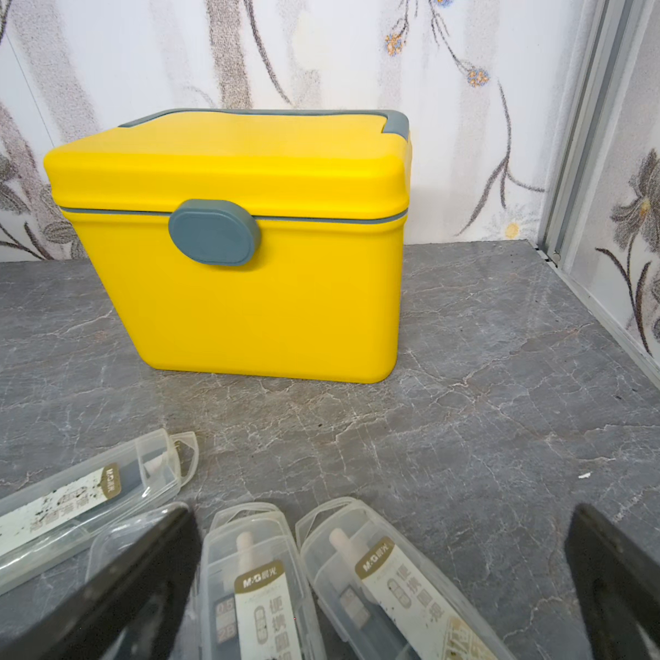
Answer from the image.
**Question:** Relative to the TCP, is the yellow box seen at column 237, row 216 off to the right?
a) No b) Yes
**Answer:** a)

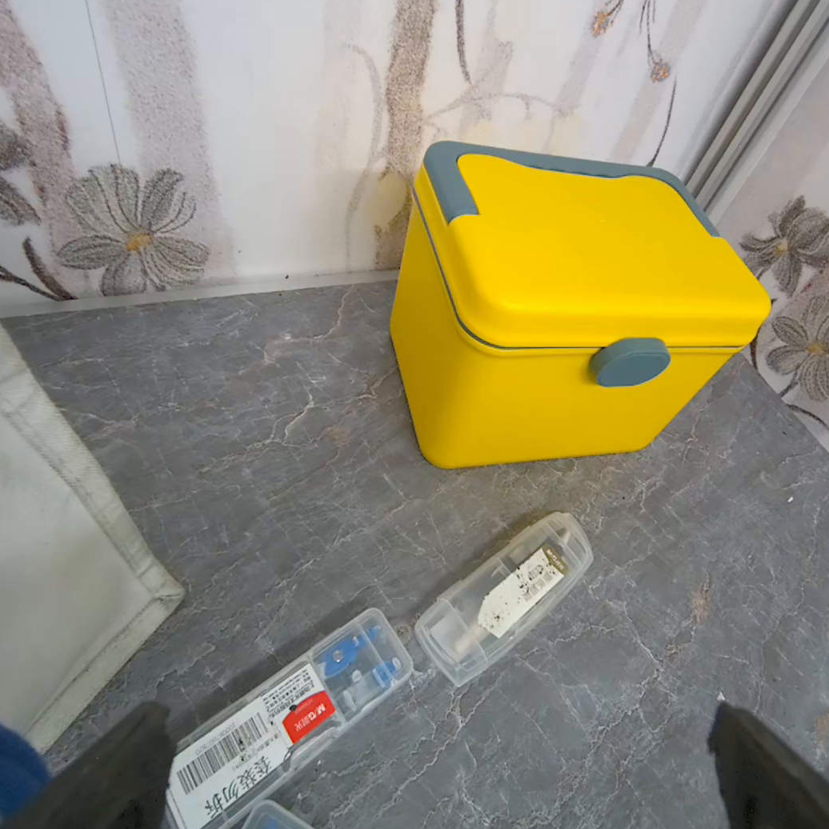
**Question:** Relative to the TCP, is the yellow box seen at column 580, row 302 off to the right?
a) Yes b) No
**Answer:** a)

